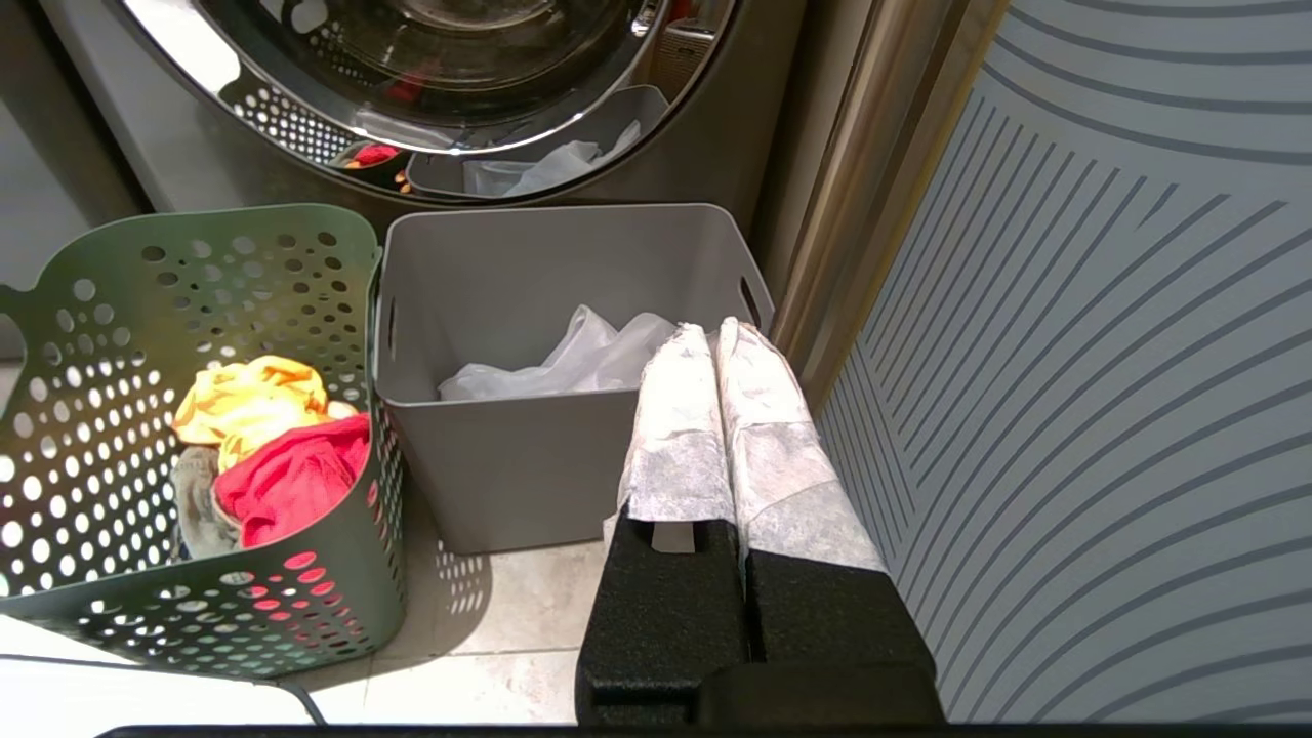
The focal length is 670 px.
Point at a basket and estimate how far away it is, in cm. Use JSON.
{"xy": [170, 295], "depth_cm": 65.9}
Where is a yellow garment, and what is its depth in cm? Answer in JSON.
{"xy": [261, 398], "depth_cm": 68.9}
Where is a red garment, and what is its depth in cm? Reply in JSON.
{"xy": [289, 483], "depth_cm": 56.9}
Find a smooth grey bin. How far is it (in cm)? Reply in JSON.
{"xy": [494, 273], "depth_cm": 73.5}
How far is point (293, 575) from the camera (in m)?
0.47
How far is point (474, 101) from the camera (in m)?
0.64
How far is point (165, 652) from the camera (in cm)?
50.5
